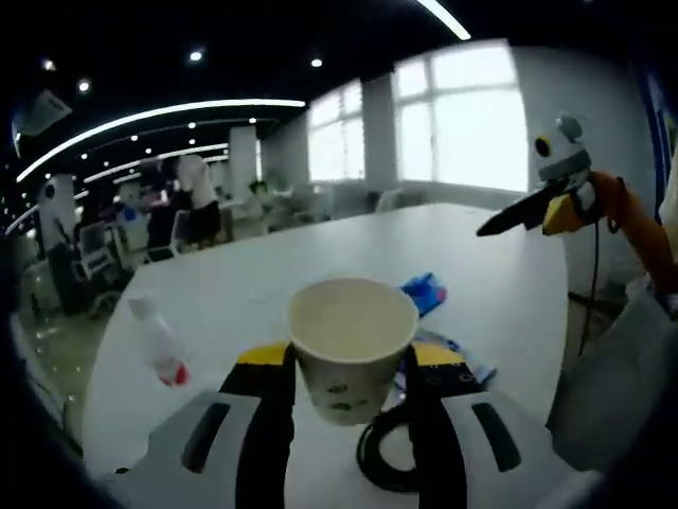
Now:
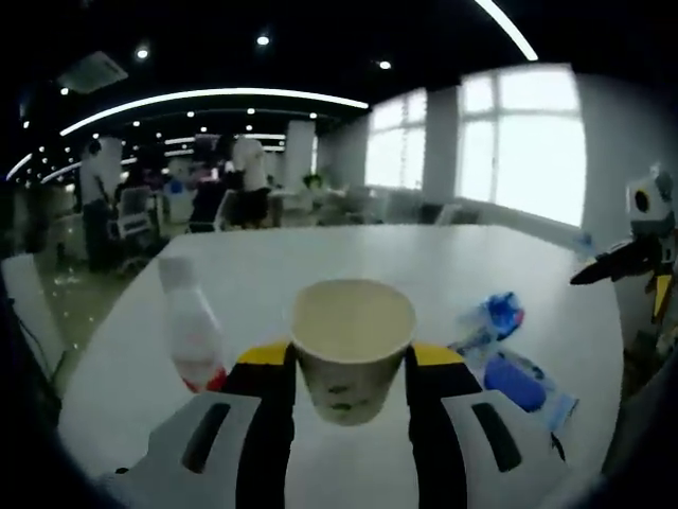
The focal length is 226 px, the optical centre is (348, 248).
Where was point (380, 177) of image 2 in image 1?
[324, 172]
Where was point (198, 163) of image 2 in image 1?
[147, 187]
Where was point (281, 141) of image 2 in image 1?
[225, 150]
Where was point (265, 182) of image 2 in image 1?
[214, 195]
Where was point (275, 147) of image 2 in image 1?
[220, 157]
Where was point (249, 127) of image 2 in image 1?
[192, 141]
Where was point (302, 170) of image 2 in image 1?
[248, 176]
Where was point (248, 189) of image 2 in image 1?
[198, 206]
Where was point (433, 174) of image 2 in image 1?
[375, 161]
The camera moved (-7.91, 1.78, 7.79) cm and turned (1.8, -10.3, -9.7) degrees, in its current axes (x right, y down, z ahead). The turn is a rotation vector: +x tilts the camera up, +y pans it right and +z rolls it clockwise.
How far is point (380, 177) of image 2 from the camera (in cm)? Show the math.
Match in image 1: (324, 172)
Lens distortion: small
Corrected for the turn = (324, 172) rotated by (-1.8, 10.3, 9.7) degrees = (377, 180)
Parallax in x = 377 - 380 = -3 px, too small to triangulate
Estimated depth ≈ 415.4 cm
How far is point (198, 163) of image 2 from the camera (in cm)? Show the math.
Match in image 1: (147, 187)
Lens distortion: too large to triangulate
Estimated depth ≈ 239.5 cm
